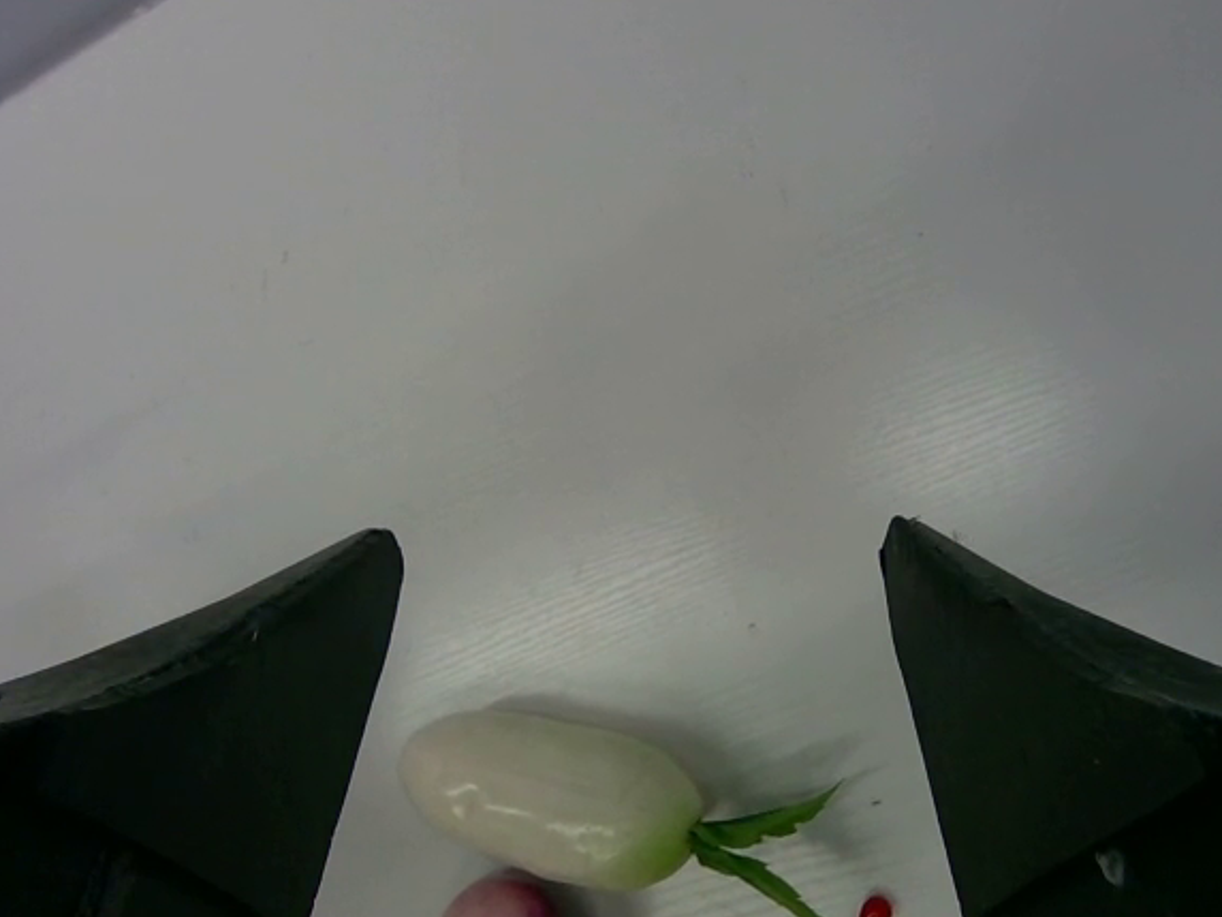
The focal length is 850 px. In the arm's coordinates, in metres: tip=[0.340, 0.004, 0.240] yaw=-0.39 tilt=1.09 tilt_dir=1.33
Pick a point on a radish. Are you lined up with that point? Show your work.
Radish: at (582, 804)
Spot straight below the gripper: (809, 576)
Error right in the image ≈ -0.081 m
Error up in the image ≈ -0.083 m
Image right, in the arm's axes = (cos(yaw), sin(yaw)) = (cos(-0.39), sin(-0.39)) = (0.925, -0.380)
Image up, in the arm's axes = (-sin(yaw), cos(yaw)) = (0.380, 0.925)
Move = error right × image right + error up × image up = -0.081 × (0.925, -0.380) + (-0.083) × (0.380, 0.925) = (-0.106, -0.046) m
Target = tip + move = (0.340, 0.004) + (-0.106, -0.046) = (0.234, -0.042) m
Length of the move = √((-0.106)² + (-0.046)²) = 0.116 m
Lined up (within 0.02 m)? 0.116 ≥ 0.02, so no
